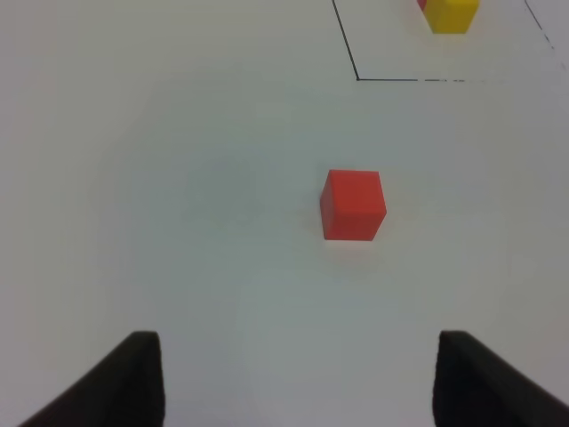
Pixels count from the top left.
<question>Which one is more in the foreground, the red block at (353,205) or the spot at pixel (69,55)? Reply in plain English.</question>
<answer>Of the red block at (353,205) and the spot at pixel (69,55), the one in front from the camera's view is the red block at (353,205).</answer>
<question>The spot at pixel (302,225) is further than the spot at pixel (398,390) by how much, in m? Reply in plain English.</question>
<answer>Seen from the camera, the spot at pixel (302,225) lies further off than the spot at pixel (398,390) by about 0.070 m.</answer>
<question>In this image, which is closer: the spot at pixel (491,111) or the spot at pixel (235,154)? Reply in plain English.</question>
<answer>Of the spot at pixel (235,154) and the spot at pixel (491,111), the one nearer the lens is the spot at pixel (235,154).</answer>
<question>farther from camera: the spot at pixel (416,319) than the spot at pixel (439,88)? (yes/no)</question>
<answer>No.</answer>
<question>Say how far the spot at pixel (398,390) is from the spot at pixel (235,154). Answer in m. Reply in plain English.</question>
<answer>The straight-line distance between the spot at pixel (398,390) and the spot at pixel (235,154) is 0.224 m.</answer>
